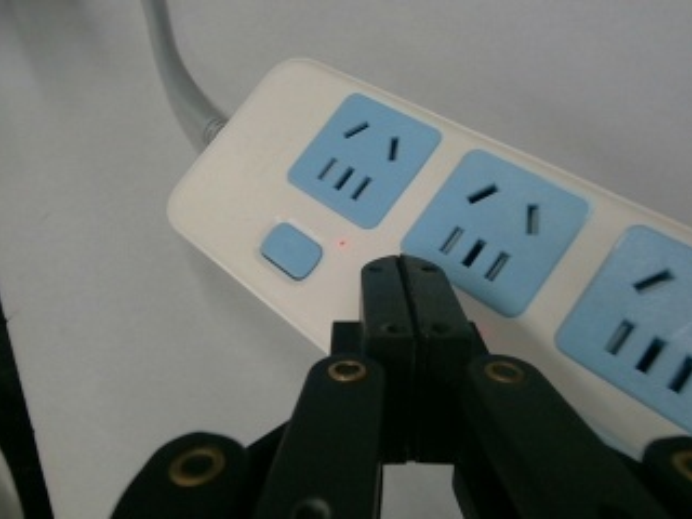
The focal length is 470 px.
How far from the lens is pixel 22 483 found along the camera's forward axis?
0.900 ft

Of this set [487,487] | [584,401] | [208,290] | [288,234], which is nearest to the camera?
[487,487]

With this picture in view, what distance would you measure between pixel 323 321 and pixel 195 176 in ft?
0.219

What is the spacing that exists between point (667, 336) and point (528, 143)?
0.251ft

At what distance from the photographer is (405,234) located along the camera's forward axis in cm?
12.0

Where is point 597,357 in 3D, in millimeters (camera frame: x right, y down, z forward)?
(52, 20, 97)

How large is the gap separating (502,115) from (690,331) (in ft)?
0.295

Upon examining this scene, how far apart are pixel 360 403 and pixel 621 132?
12.7cm

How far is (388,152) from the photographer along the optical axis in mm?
130

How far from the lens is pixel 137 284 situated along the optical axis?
179 mm

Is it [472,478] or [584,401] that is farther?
[584,401]

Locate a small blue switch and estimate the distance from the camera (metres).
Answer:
(290,251), 0.129 metres

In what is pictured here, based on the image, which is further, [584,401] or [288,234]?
[288,234]

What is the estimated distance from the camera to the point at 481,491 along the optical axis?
0.206 ft

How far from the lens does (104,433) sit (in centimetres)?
16.1

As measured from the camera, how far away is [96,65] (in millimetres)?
237

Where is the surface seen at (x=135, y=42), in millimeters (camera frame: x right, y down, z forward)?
(-105, -109, 234)

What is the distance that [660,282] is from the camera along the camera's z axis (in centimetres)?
9.8
